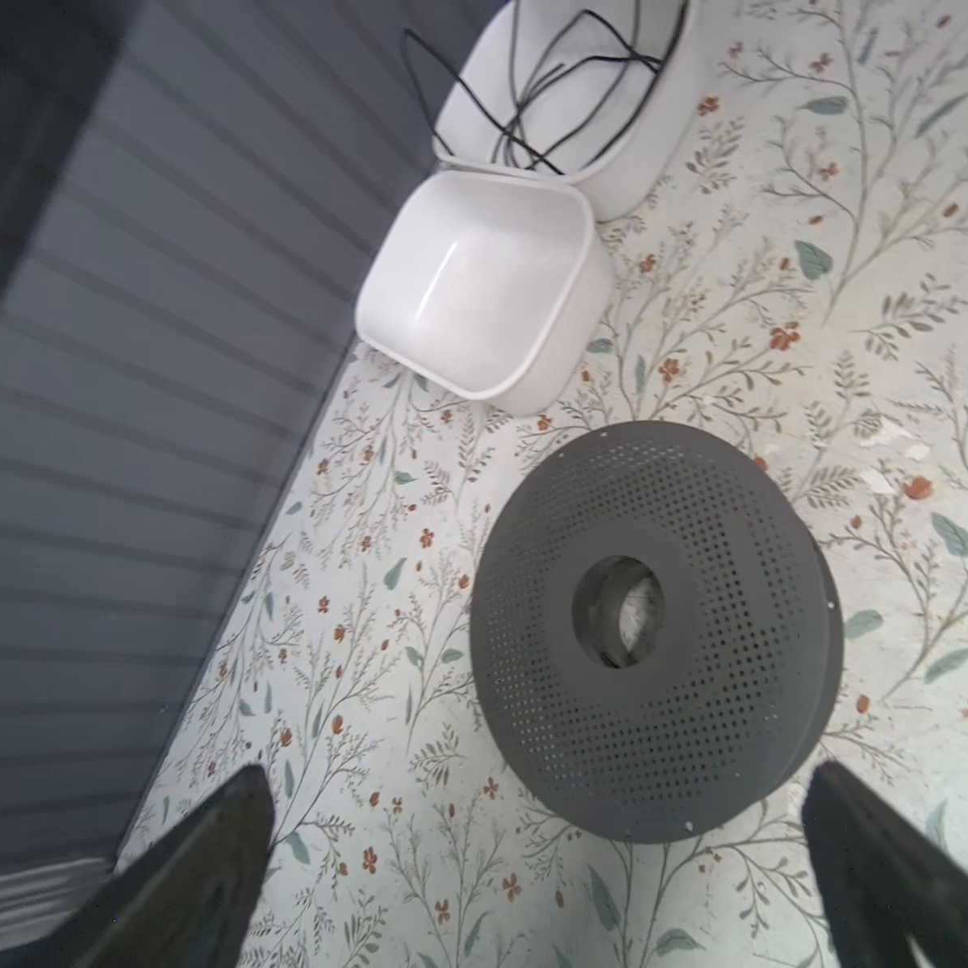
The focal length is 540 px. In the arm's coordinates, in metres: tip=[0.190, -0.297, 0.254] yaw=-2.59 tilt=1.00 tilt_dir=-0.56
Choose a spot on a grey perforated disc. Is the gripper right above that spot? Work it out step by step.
Grey perforated disc: pixel (685, 519)
Where the gripper would land: (770, 749)
Offset right in the picture: about -0.024 m
Offset up in the picture: about 0.100 m
Picture right, in the arm's axes = (cos(yaw), sin(yaw)) = (cos(-2.59), sin(-2.59)) = (-0.852, -0.524)
Picture up, in the arm's axes = (-sin(yaw), cos(yaw)) = (0.524, -0.852)
Move = offset right * picture right + offset up * picture up = -0.024 * (-0.852, -0.524) + 0.100 * (0.524, -0.852) = (0.073, -0.073) m
Target = tip + move = (0.190, -0.297) + (0.073, -0.073) = (0.263, -0.370) m
Length of the move = sqrt(0.073^2 + (-0.073)^2) = 0.103 m
Lined up (within 0.02 m)? 0.103 >= 0.02, so no
